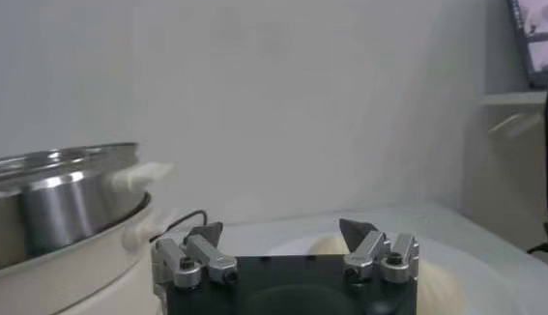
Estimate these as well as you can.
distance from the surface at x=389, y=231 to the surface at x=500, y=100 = 32.3 cm
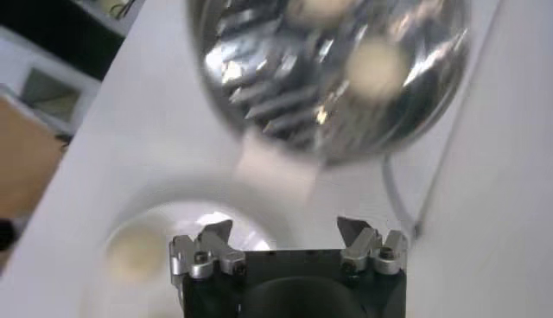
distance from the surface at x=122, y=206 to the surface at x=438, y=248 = 55.1 cm
